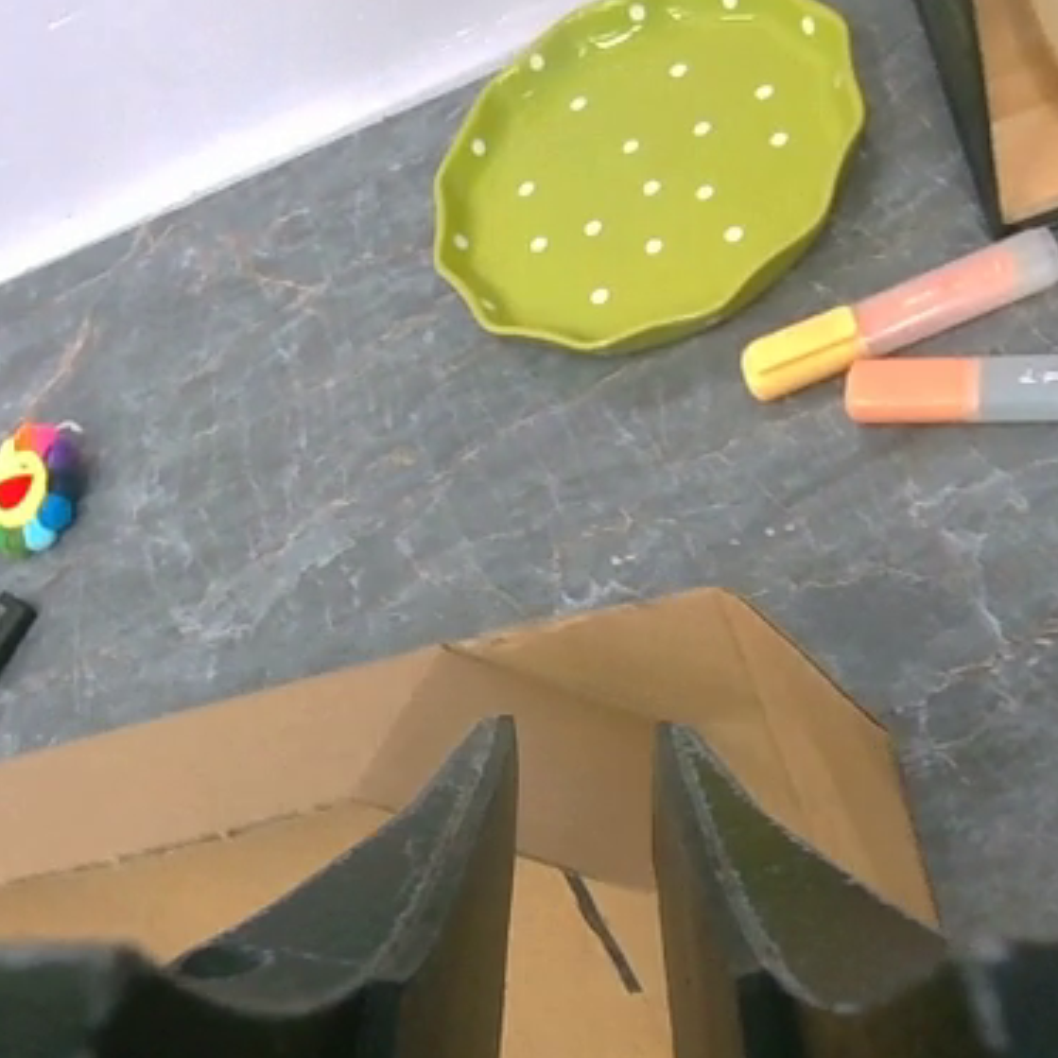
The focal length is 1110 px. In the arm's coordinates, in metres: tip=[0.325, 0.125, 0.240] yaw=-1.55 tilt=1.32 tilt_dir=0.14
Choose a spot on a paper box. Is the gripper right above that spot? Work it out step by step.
Paper box: pixel (154, 835)
Where the gripper would land: (893, 939)
Error right in the picture ≈ -0.097 m
Error up in the picture ≈ 0.001 m
Picture right, in the arm's axes = (cos(yaw), sin(yaw)) = (cos(-1.55), sin(-1.55)) = (0.021, -1.000)
Picture up, in the arm's axes = (-sin(yaw), cos(yaw)) = (1.000, 0.021)
Move = error right × picture right + error up × picture up = -0.097 × (0.021, -1.000) + 0.001 × (1.000, 0.021) = (-0.001, 0.097) m
Goal = tip + move = (0.325, 0.125) + (-0.001, 0.097) = (0.324, 0.222) m
Distance to move = √((-0.001)² + 0.097²) = 0.097 m
Lined up (within 0.02 m)? 0.097 ≥ 0.02, so no
